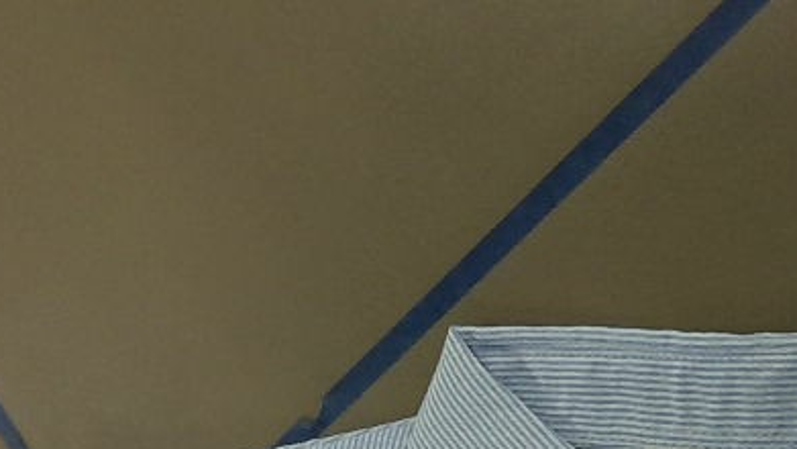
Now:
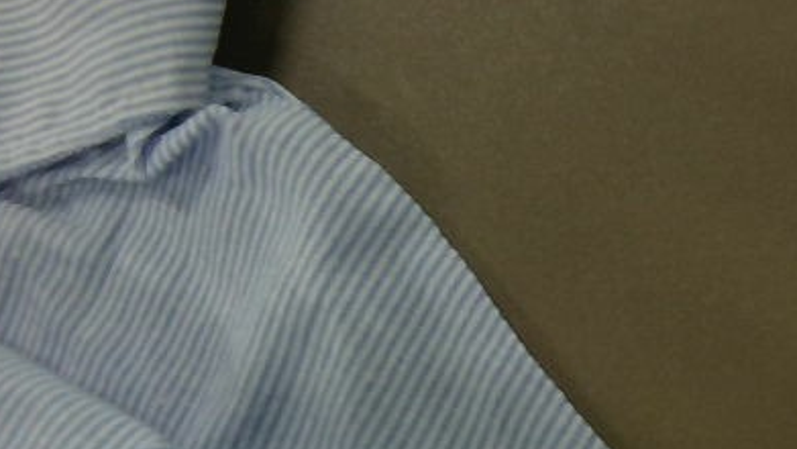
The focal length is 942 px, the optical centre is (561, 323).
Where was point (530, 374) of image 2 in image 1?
out of view
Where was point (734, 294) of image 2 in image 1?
out of view
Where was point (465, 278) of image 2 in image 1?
out of view
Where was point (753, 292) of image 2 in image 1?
out of view
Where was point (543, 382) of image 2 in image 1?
out of view
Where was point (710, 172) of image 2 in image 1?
out of view
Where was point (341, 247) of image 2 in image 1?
out of view
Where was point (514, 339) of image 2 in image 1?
out of view
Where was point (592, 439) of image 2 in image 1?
out of view
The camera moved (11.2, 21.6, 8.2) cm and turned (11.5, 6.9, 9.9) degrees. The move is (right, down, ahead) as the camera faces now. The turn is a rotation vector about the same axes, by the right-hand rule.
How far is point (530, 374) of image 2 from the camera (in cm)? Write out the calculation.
In image 1: out of view, so can't triangulate
Estimated depth ≈ 16.8 cm
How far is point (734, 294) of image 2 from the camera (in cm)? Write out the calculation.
In image 1: out of view, so can't triangulate
Estimated depth ≈ 16.4 cm
